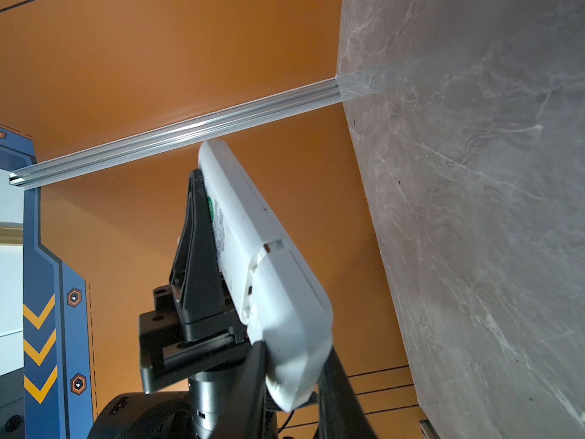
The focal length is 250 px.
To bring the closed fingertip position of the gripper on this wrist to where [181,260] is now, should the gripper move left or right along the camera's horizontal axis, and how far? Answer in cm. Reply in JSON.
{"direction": "left", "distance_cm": 7.6}

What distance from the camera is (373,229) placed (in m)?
0.58

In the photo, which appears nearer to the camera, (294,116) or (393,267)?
(393,267)

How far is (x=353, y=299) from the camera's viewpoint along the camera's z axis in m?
0.57

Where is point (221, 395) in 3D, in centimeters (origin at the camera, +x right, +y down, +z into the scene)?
(-4.1, 9.5, 14.5)

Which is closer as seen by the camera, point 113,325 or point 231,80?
point 231,80

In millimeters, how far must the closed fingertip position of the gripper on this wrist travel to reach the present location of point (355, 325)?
516

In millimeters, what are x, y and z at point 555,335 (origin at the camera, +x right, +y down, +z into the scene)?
(155, 63, 147)

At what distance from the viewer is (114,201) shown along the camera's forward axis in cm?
67.2

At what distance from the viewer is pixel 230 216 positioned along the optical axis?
107 millimetres

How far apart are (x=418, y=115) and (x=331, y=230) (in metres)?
0.37

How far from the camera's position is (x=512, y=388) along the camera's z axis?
0.652ft

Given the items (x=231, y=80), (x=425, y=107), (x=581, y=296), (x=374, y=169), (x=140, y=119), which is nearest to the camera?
(x=581, y=296)

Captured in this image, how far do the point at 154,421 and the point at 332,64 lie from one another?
25.11 inches

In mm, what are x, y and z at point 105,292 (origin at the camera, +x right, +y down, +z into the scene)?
(-487, 176, 645)

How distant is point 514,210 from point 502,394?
159 mm

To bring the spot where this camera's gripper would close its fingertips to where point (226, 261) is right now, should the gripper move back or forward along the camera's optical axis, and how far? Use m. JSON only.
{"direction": "forward", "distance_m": 0.026}

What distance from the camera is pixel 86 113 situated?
548 mm

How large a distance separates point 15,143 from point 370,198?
84.6cm

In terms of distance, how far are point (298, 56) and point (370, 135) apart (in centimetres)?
24.7

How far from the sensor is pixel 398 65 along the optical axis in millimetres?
266

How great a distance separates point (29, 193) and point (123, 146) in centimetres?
32.9

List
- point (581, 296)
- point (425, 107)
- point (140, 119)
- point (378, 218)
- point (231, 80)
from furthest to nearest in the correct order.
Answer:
point (140, 119)
point (231, 80)
point (378, 218)
point (425, 107)
point (581, 296)

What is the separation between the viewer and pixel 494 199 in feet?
0.56

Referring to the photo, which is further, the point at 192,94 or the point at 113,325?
the point at 113,325

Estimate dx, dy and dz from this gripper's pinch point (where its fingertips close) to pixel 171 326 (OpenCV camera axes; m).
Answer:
(-0.071, 0.012, 0.053)

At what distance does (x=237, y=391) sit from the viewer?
70 mm
